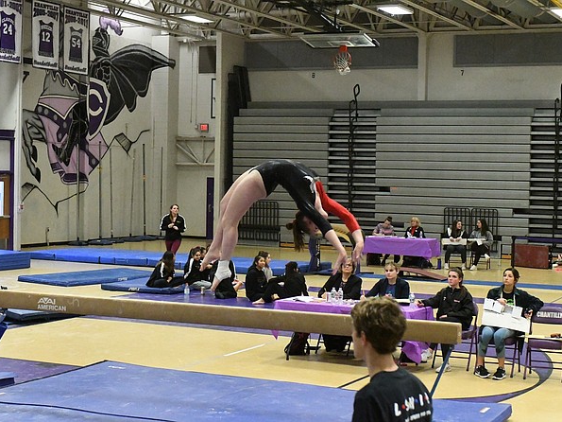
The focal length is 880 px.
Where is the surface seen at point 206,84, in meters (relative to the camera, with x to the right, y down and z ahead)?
(-2.33, -3.94, 27.38)

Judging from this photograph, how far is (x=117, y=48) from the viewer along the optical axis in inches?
1011

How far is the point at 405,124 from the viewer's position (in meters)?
23.9

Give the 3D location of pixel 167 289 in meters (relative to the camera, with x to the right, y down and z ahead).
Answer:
(-1.96, 1.35, 15.13)

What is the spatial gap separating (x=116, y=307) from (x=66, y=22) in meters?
15.7

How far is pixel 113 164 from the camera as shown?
25864 mm

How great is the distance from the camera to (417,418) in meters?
3.48

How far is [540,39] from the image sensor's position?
2295 cm

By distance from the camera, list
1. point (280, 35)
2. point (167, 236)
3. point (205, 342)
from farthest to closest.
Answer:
point (280, 35) → point (167, 236) → point (205, 342)

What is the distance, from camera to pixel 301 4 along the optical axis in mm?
14724

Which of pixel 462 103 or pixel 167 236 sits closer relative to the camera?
pixel 167 236

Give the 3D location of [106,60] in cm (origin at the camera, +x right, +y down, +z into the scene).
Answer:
(-504, -435, 2530)

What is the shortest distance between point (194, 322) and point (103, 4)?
56.0ft

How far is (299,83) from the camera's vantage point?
26011 mm

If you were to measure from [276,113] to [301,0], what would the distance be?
33.7ft

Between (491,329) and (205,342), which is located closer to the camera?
(491,329)

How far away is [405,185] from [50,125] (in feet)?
32.0

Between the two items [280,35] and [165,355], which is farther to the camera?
[280,35]

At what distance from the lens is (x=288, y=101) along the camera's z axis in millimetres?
26093

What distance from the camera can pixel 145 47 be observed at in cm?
2676

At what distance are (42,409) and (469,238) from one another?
14.6 metres

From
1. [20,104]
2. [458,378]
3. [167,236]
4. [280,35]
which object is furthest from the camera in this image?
[280,35]

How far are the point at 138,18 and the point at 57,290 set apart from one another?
1420 centimetres
